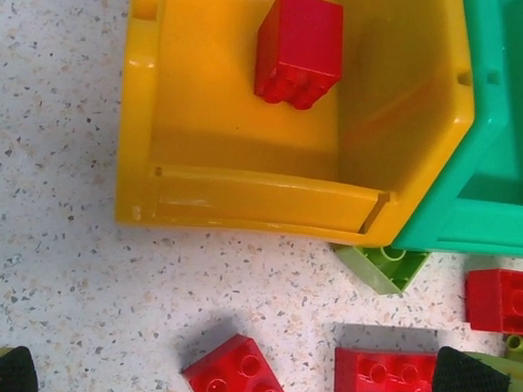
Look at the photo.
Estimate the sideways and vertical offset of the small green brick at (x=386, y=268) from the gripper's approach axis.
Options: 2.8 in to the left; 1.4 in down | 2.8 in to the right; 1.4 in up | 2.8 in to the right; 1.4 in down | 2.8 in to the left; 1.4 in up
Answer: 2.8 in to the right; 1.4 in down
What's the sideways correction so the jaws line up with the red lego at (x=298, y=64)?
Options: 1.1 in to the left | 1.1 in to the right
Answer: 1.1 in to the right
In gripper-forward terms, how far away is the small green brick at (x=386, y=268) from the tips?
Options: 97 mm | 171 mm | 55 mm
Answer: 97 mm
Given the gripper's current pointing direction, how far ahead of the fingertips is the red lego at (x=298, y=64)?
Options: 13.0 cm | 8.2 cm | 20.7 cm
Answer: 13.0 cm
